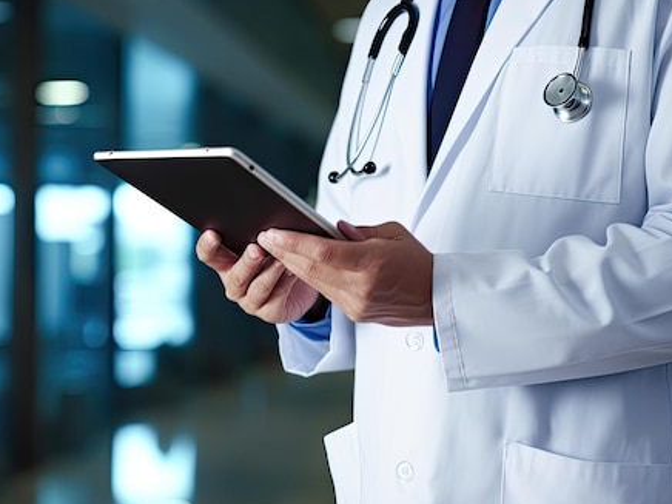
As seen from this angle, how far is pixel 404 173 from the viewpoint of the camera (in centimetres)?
128

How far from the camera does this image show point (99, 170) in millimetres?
6432

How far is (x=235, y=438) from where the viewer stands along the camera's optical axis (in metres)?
6.09

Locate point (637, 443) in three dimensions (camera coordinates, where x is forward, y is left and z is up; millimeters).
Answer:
(1089, -332, -211)

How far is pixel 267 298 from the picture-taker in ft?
4.02

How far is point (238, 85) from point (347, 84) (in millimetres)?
7536

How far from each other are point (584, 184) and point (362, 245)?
1.03 ft

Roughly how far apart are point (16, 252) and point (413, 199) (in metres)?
4.51

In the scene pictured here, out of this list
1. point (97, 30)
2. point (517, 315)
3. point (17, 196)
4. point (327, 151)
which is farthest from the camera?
point (97, 30)

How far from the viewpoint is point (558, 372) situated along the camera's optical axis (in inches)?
40.5

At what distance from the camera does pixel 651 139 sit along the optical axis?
3.54 ft

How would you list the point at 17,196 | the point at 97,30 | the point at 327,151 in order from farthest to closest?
1. the point at 97,30
2. the point at 17,196
3. the point at 327,151

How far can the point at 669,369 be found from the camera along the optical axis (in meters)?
1.11

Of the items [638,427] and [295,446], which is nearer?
[638,427]

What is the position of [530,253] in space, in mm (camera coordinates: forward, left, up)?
(1132, -223, -2)

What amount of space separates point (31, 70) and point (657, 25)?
4876 millimetres

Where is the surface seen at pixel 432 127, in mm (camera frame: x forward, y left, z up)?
(1283, -125, 162)

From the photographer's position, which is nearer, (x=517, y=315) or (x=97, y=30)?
(x=517, y=315)

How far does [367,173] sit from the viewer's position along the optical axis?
52.5 inches

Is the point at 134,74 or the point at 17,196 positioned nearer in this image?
the point at 17,196

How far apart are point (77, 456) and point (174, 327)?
79.0 inches

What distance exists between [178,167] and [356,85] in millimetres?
581

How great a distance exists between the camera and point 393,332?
4.03ft
